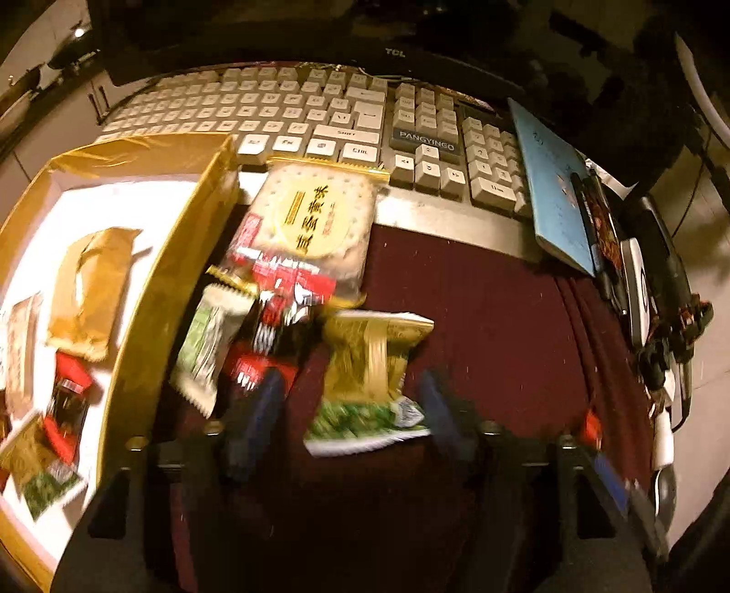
<question>Could you estimate how far the counter @ (x=493, y=319) is from the camera, in cm? Answer in a sentence.</question>
<answer>The range from the camera to the counter @ (x=493, y=319) is 15.2 centimeters.</answer>
<question>Which one is deeper in the image, the large cracker pack @ (x=315, y=219) or the gold-edged tray @ (x=151, y=292)? Answer in a sentence.</question>
<answer>Out of the gold-edged tray @ (x=151, y=292) and the large cracker pack @ (x=315, y=219), the one further from the camera is the large cracker pack.</answer>
<question>Calculate the distance from the gold-edged tray @ (x=151, y=292) to the counter @ (x=493, y=319). (in cm) Answer in a sentence.</question>
<answer>The actual distance between the gold-edged tray @ (x=151, y=292) and the counter @ (x=493, y=319) is close to 17.5 centimeters.</answer>
<question>does the camera sit more than 30 centimeters from the point at (x=346, y=266)</question>
<answer>No.</answer>
<question>I'd like to know the distance between the large cracker pack @ (x=315, y=219) and the gold-and-green packet @ (x=370, y=379). (in cm) Answer in a sentence.</question>
<answer>Taking depth into account, the large cracker pack @ (x=315, y=219) and the gold-and-green packet @ (x=370, y=379) are 8.3 centimeters apart.</answer>
<question>Along the viewing direction, how far away is the green-and-white packet @ (x=205, y=347), in cm? Answer in a sentence.</question>
<answer>The green-and-white packet @ (x=205, y=347) has a depth from the camera of 10.3 centimeters.</answer>
<question>Along the optical axis, what's the offset from the gold-and-green packet @ (x=370, y=379) to the point at (x=426, y=75), in cm? Answer in a sentence.</question>
<answer>Behind the gold-and-green packet @ (x=370, y=379), at a greater camera distance, sits the point at (x=426, y=75), by 8.9 centimeters.</answer>
